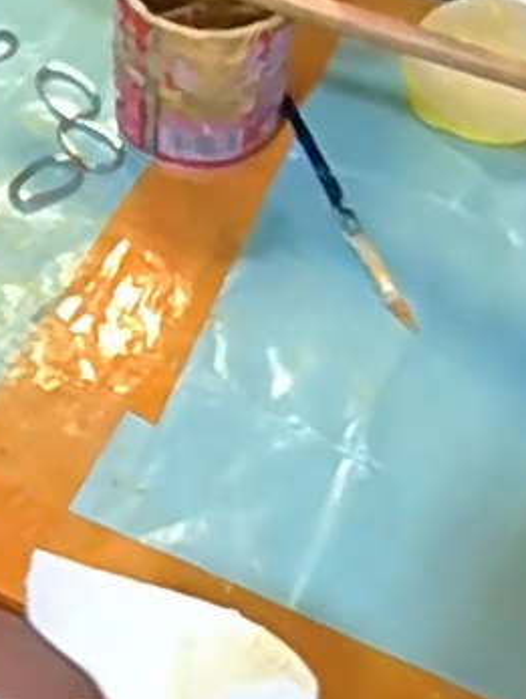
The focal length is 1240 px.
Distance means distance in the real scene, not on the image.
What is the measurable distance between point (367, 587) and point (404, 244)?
13.5 centimetres

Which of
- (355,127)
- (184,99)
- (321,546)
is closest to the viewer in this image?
(321,546)

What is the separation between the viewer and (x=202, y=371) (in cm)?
42.3

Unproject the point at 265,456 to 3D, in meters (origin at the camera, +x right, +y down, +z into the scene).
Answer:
(0.001, 0.035, 0.408)

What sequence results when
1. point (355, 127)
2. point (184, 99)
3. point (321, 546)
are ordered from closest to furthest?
point (321, 546), point (184, 99), point (355, 127)

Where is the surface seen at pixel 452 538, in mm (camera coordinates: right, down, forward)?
(60, 60, 396)

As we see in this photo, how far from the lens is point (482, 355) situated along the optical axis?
0.437 m

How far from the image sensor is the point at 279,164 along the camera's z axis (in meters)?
0.475

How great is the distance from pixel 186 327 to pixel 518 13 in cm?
19.0

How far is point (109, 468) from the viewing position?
1.308 ft

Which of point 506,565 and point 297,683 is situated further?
point 506,565

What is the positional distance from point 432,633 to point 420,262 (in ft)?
0.463

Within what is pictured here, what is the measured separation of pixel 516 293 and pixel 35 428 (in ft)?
0.592

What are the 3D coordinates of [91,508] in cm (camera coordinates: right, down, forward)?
(-5.5, 5.1, 39.1)

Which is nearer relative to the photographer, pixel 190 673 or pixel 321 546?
pixel 190 673

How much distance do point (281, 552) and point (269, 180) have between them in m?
0.152

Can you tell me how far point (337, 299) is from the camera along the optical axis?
444mm

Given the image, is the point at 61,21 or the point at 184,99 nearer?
the point at 184,99

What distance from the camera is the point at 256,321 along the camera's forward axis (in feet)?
1.429

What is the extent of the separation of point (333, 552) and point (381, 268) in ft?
0.372

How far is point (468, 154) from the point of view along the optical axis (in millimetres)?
485

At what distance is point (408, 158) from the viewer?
0.482m

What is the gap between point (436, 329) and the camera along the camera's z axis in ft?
1.450
